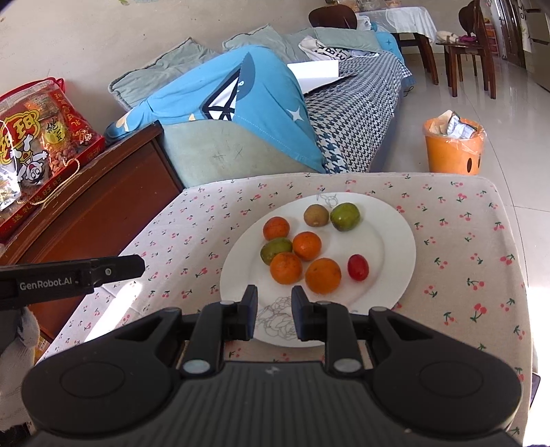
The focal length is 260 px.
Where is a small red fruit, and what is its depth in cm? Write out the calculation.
Location: (358, 266)
Opposite edges: (358, 254), (358, 281)
Apparent size = 281 - 254 = 27 px
Physical size ~ 2.4 cm
Depth = focal length * physical size / apparent size = 260 * 2.4 / 27 = 23.1 cm
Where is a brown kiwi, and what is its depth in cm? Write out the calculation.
Location: (315, 215)
Opposite edges: (316, 204), (316, 227)
Apparent size = 227 - 204 = 23 px
Physical size ~ 2.6 cm
Depth = focal length * physical size / apparent size = 260 * 2.6 / 23 = 29.4 cm
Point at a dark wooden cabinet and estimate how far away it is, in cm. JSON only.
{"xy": [103, 192], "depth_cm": 40.5}
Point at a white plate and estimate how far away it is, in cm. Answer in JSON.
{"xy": [395, 241], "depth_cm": 23.1}
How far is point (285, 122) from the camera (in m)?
0.356
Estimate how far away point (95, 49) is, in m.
0.581
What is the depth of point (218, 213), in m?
0.420
